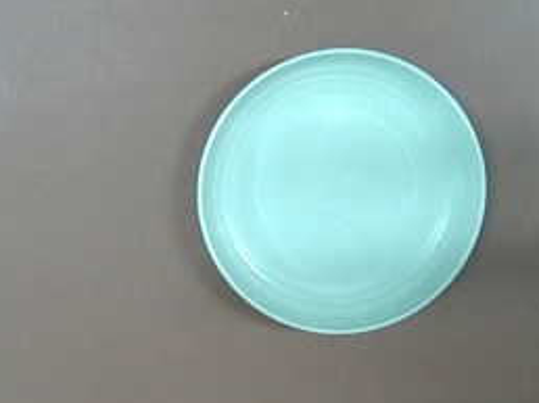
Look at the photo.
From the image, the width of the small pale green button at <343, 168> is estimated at 184 mm.
